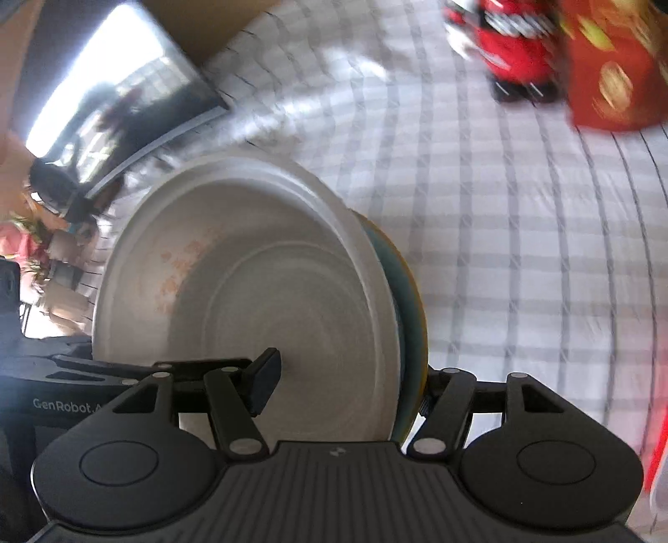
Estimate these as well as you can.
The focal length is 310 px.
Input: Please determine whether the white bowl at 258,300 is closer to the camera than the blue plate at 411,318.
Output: no
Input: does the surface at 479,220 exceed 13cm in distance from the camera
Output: yes
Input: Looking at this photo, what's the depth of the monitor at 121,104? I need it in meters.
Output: 0.388
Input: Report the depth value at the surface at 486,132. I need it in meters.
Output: 0.295
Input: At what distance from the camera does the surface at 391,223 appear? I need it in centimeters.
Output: 31.2
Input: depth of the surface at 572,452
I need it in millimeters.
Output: 43
